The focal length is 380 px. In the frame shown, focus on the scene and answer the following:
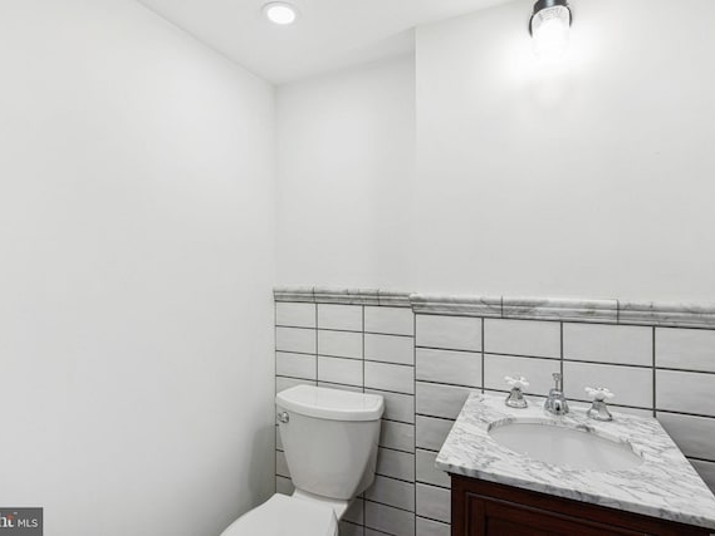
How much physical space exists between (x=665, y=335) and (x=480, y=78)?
1.02 m

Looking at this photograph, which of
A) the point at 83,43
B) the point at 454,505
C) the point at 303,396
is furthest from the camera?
the point at 303,396

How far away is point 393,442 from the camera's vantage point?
64.5 inches

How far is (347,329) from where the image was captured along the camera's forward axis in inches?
69.4

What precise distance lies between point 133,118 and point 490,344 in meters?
1.43

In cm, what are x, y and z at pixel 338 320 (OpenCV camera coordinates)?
(-9, 25, 179)

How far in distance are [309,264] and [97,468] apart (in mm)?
1101

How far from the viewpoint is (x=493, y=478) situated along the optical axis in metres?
0.85

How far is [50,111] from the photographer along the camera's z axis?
1039mm

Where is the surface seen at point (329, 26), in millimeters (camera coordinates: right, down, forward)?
(-106, -918, 1442)

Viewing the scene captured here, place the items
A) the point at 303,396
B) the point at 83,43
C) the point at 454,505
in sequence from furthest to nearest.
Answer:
the point at 303,396 → the point at 83,43 → the point at 454,505

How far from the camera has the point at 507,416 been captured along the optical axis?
1152mm

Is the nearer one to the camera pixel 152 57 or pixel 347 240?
pixel 152 57

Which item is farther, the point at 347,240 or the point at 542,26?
the point at 347,240

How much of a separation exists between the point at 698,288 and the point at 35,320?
6.03 feet

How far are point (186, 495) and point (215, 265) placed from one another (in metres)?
0.88

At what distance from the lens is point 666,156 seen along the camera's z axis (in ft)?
3.67

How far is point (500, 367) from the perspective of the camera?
4.31 ft

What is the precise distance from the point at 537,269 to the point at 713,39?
0.80 metres

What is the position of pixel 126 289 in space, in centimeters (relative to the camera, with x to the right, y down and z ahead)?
(-75, 7, 123)

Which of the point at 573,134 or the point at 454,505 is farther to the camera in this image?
the point at 573,134

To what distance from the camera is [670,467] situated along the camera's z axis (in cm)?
87

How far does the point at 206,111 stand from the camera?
1534 millimetres
